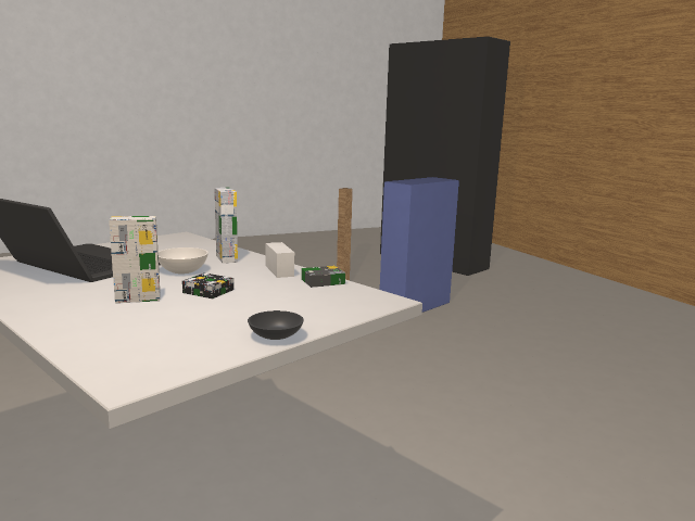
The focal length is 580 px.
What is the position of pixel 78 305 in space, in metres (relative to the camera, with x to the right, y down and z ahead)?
(-0.540, 0.091, 1.164)

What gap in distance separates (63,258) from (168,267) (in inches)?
9.03

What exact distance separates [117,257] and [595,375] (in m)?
2.00

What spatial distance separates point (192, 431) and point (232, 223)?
2.606 feet

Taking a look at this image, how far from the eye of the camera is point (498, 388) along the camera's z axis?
2.26 meters

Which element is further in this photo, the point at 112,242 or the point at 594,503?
the point at 594,503

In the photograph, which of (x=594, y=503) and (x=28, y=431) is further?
(x=28, y=431)

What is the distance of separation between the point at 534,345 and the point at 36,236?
84.45 inches

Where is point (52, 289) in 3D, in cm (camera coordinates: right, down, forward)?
(-64.2, 6.3, 126.2)

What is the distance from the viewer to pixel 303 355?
101.5 centimetres

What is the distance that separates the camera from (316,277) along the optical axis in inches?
52.30

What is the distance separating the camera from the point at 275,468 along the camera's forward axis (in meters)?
1.71

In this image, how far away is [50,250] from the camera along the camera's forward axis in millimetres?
1321

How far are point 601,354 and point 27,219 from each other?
2.34m

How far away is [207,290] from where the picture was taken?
4.029 feet

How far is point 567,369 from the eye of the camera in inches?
96.40

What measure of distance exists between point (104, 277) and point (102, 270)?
0.04 meters

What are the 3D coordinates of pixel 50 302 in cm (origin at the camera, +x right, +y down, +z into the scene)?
(-60.4, 8.5, 117.8)

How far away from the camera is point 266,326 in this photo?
41.85 inches

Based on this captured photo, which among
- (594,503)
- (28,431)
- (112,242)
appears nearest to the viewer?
(112,242)

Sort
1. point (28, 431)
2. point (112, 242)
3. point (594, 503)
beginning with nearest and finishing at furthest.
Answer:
point (112, 242), point (594, 503), point (28, 431)

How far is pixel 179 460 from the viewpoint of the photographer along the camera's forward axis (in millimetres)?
1735
